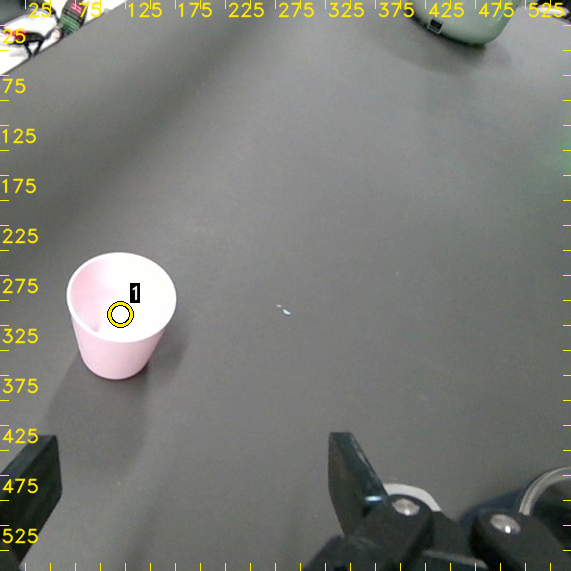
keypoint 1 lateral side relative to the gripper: left
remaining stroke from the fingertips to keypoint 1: 22.3 cm
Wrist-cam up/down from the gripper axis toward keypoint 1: up
